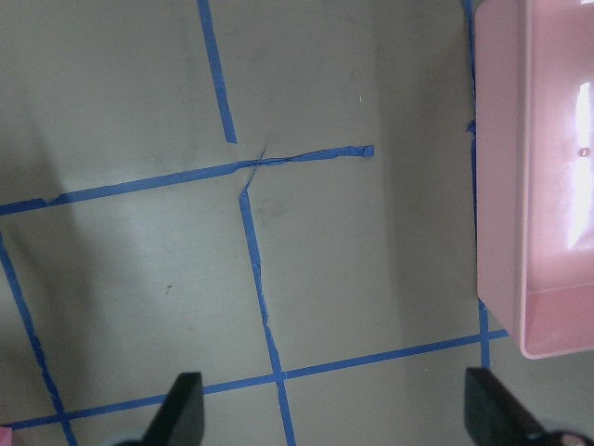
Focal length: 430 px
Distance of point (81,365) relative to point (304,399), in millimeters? 245 millimeters
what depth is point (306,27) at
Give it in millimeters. 391 millimeters
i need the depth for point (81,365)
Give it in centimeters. 45.8 centimeters
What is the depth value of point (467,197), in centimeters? 44.2 centimeters
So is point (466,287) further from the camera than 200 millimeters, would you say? yes
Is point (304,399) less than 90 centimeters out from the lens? yes
